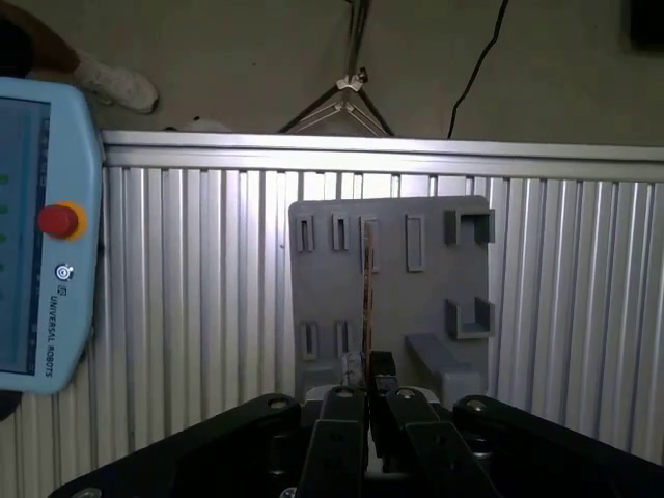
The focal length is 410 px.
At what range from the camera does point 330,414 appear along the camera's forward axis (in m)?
0.107

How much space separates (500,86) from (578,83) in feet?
0.779

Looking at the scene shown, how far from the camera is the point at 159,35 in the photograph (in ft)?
3.745

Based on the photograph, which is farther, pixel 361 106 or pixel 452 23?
pixel 452 23

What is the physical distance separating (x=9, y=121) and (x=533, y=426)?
47.0 centimetres

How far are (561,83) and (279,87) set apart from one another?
2.725 feet

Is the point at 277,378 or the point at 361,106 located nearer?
the point at 277,378

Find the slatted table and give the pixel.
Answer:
(187, 259)

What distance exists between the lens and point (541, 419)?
107mm

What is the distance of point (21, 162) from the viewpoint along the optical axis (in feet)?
1.236

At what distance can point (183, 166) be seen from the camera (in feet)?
1.373

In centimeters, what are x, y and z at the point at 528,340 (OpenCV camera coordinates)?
(21.4, 9.6, 44.6)

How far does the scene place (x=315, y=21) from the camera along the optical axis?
114.4 cm

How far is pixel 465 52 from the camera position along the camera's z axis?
118.4 cm

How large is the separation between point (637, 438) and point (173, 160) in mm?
592

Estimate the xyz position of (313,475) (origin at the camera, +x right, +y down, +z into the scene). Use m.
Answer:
(-0.004, 0.043, 0.080)

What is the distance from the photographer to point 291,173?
0.423 meters

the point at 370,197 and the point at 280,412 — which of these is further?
the point at 370,197
